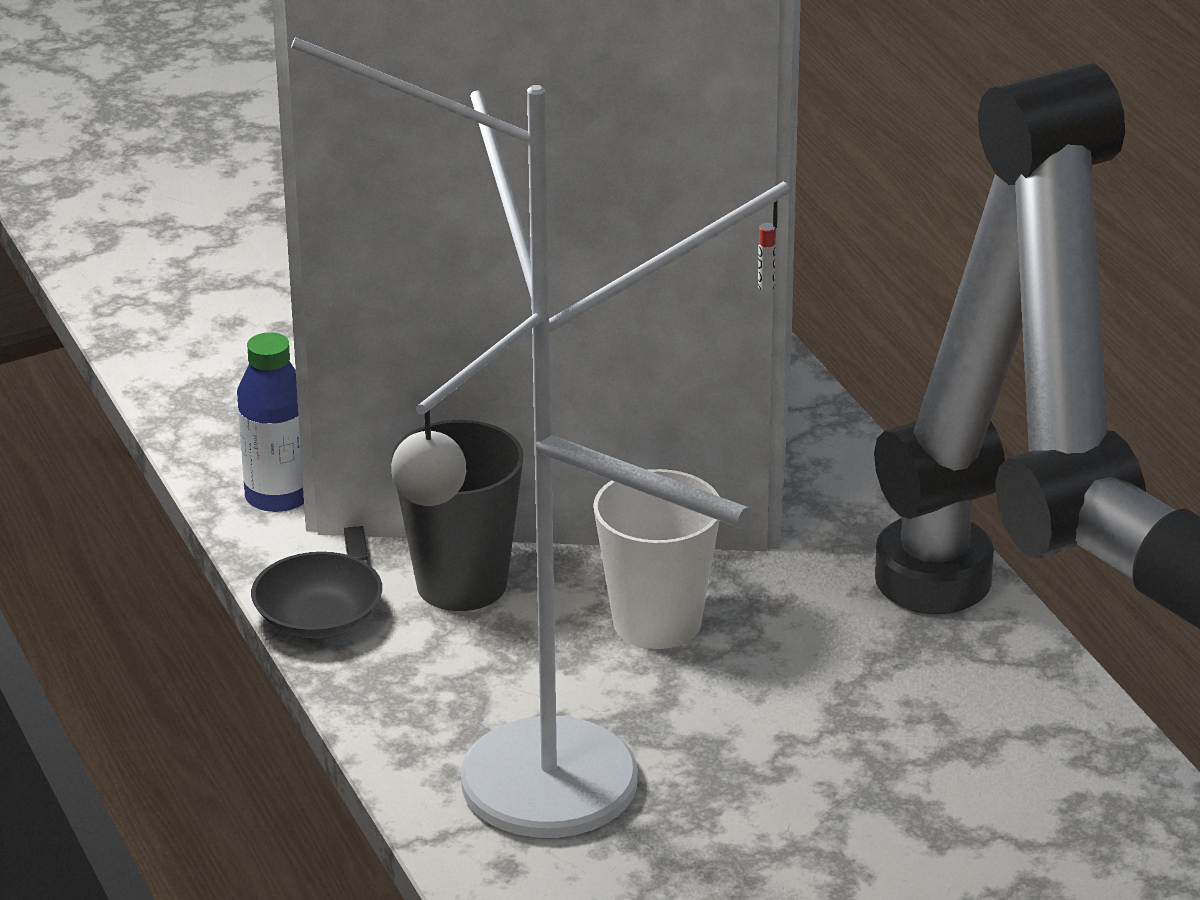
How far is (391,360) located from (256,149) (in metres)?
0.607

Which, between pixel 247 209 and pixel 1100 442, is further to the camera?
pixel 247 209

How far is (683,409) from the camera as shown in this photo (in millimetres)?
2578

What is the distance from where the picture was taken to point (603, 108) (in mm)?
2448

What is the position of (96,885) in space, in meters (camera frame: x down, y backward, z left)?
(0.214, -1.811, 0.247)

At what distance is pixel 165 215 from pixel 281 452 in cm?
44.7

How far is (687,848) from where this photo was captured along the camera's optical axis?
2371mm

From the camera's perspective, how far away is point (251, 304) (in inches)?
115.08

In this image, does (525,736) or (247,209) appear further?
(247,209)

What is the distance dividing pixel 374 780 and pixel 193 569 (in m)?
1.730

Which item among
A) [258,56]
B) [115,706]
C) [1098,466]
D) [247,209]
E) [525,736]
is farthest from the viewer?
[115,706]

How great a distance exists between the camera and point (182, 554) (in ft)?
13.631

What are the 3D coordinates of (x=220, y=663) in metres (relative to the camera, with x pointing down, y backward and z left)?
(0.231, -3.987, 0.411)

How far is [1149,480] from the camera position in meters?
4.262

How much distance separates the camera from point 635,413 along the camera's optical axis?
2583 mm

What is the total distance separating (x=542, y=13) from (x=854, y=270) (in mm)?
2270

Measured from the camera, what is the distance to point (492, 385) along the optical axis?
2.578 metres
